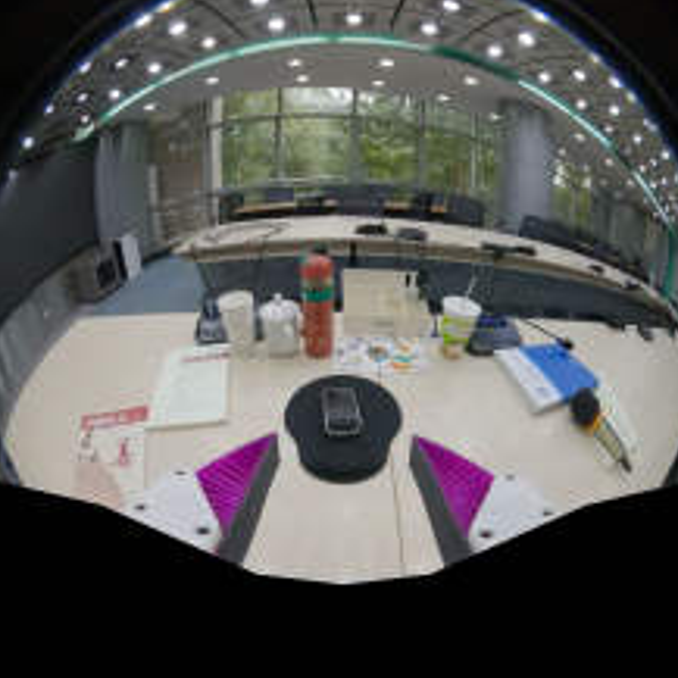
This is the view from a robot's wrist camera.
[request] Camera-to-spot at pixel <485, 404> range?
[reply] ~49 cm.
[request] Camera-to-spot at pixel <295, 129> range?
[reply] ~384 cm.
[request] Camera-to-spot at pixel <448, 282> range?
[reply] ~214 cm.
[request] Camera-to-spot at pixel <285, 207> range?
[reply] ~312 cm.
